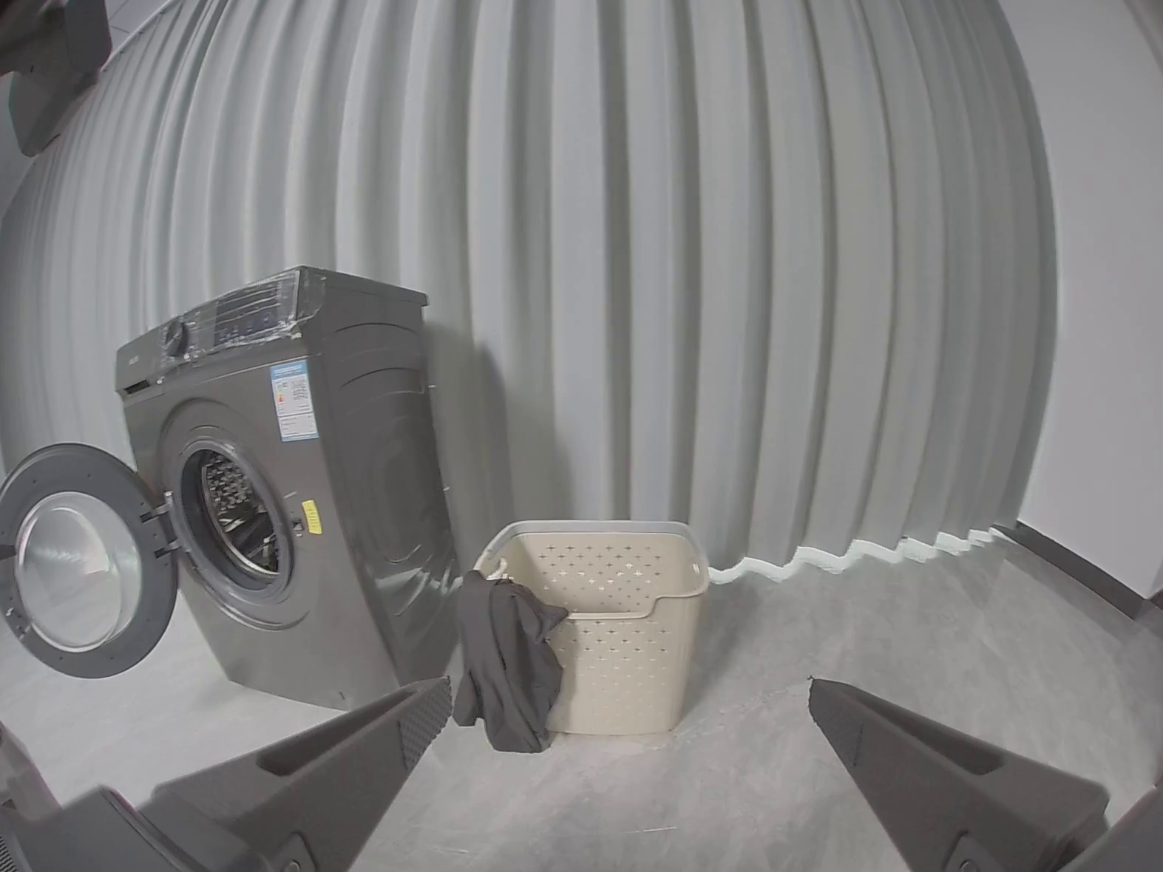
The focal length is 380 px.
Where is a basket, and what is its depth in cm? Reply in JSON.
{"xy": [621, 618], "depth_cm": 57.2}
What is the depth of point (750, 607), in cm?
105.7
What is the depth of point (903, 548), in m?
1.264
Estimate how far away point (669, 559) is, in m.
0.798
